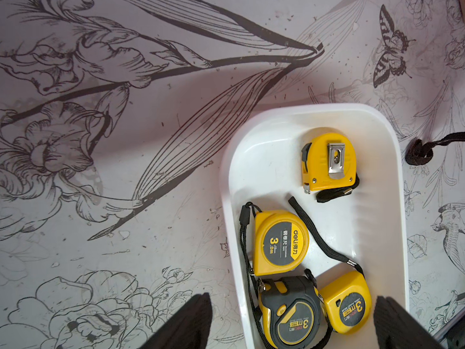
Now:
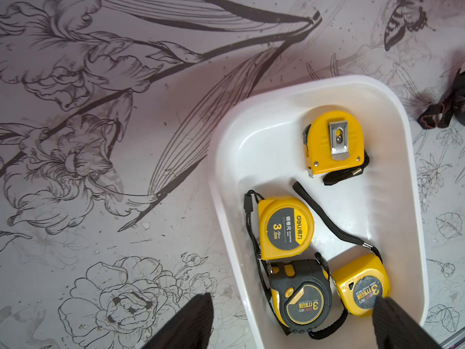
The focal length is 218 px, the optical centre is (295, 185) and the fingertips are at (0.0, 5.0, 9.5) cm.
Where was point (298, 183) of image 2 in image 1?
[294, 198]
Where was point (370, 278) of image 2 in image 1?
[355, 294]
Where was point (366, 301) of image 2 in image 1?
[351, 318]
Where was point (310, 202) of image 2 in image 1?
[303, 218]
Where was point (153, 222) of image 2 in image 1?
[134, 231]
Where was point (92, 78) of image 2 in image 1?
[83, 64]
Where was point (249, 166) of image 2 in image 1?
[247, 177]
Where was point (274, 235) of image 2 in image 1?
[270, 250]
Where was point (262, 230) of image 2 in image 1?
[258, 244]
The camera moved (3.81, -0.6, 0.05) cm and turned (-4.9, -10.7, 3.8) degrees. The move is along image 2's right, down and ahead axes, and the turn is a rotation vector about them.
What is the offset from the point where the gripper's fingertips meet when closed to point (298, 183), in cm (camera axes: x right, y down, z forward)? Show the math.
In image 1: (294, 198)
Lens distortion: small
With the camera's turn undone = (294, 198) rotated by (4.9, 10.7, -3.8) degrees = (335, 178)
Parallax in x = 335 - 298 = 37 px
Pixels from centre = 335 - 295 = 40 px
Depth = (focal length * move right - pixels from centre * move ahead) / parallax = (218 * 3.81 - 40 * 0.05) / 37 = (830.58 - 2) / 37 = 828.58 / 37 = 22.4 cm
Right of the camera = (x - centre x) * depth / focal length = (298 - 295) * 22.4 / 218 = 0.3 cm
Down from the camera = (y - centre y) * depth / focal length = (183 - 185) * 22.4 / 218 = -0.2 cm
Offset = (right, down, depth) - fingertips = (0.3, -0.2, 22.4) - (0.0, 5.0, 9.5) = (0.3, -5.2, 12.9) cm
Between the fingers? no
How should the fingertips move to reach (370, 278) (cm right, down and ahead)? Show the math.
In image 1: (355, 294)
Lens distortion: small
With the camera's turn undone = (355, 294) rotated by (4.9, 10.7, -3.8) degrees = (405, 273)
Parallax in x = 405 - 370 = 35 px
Pixels from centre = 405 - 295 = 110 px
Depth = (focal length * move right - pixels from centre * move ahead) / parallax = (218 * 3.81 - 110 * 0.05) / 35 = (830.58 - 5.5) / 35 = 825.08 / 35 = 23.6 cm
Right of the camera ≈ 8.1 cm
Down from the camera ≈ 9.4 cm
Offset = (right, down, depth) - fingertips = (8.1, 9.4, 23.6) - (0.0, 5.0, 9.5) = (8.1, 4.4, 14.1) cm
Between the fingers? no
